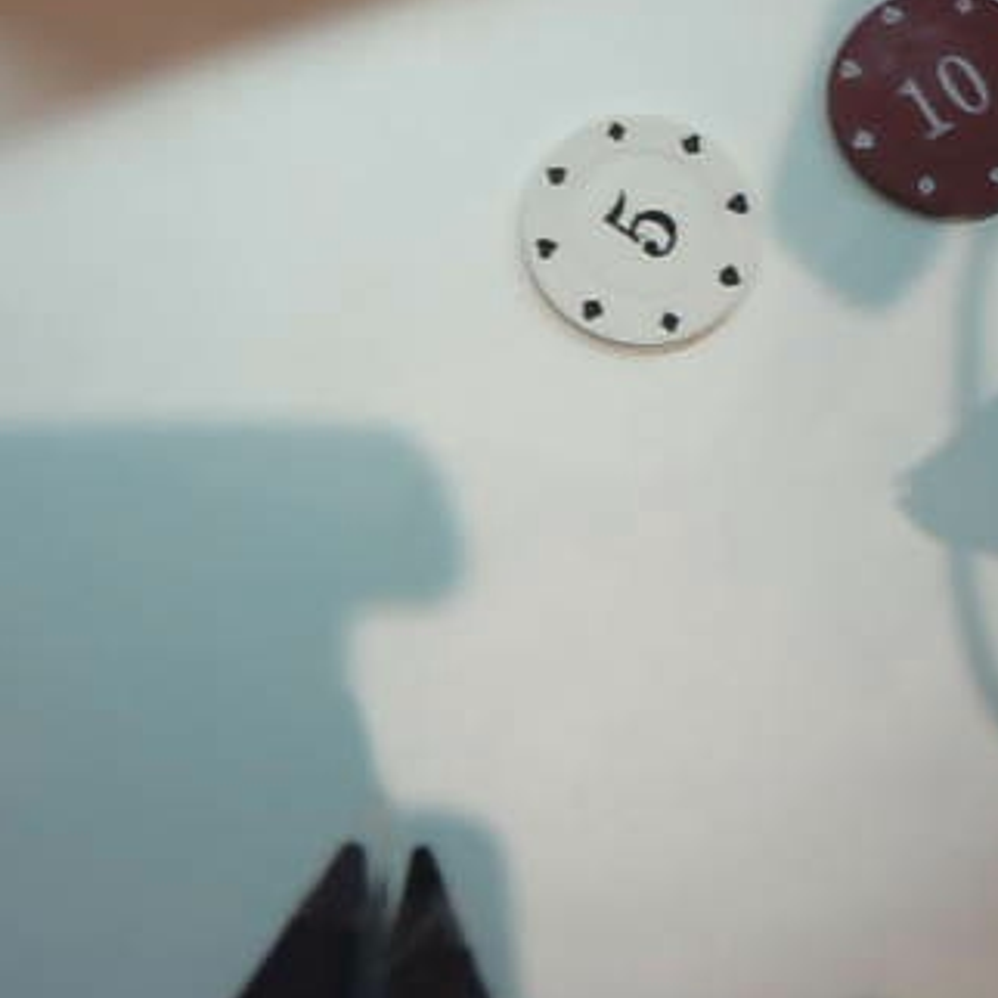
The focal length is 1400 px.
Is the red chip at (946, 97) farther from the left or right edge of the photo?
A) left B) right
A
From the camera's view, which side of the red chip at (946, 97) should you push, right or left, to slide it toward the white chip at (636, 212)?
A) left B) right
B
